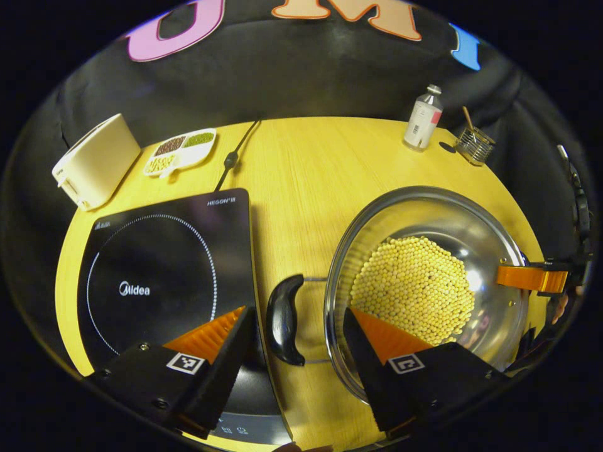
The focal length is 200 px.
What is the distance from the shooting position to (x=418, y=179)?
30.2cm

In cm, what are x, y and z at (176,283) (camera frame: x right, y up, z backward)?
(-11.5, -5.9, -15.1)

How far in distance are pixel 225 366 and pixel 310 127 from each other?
461 millimetres

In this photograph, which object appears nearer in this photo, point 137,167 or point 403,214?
point 403,214

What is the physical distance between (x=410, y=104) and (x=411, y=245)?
1.515ft

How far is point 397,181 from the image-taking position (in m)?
0.30

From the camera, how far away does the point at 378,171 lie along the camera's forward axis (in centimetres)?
31.0

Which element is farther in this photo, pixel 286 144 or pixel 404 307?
pixel 286 144

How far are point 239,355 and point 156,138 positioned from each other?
1.986ft

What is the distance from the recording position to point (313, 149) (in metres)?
0.34

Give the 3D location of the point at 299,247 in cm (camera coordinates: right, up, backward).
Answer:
(-0.2, -2.8, -23.2)

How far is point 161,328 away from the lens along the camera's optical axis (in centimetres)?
12.4

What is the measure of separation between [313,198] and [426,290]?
0.20 meters

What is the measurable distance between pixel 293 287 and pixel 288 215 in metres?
0.13

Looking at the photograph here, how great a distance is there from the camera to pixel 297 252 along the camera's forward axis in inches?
8.99

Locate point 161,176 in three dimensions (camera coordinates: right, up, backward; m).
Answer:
(-0.243, 0.100, -0.277)

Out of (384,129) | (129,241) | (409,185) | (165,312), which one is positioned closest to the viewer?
(165,312)

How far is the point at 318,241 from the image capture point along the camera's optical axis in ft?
0.78

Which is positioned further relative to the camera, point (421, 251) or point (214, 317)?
point (421, 251)

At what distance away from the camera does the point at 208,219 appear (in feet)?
0.64

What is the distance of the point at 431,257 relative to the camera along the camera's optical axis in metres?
0.20

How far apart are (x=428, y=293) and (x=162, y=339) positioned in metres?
0.27

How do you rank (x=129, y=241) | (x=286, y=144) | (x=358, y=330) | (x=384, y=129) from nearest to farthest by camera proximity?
(x=358, y=330)
(x=129, y=241)
(x=286, y=144)
(x=384, y=129)
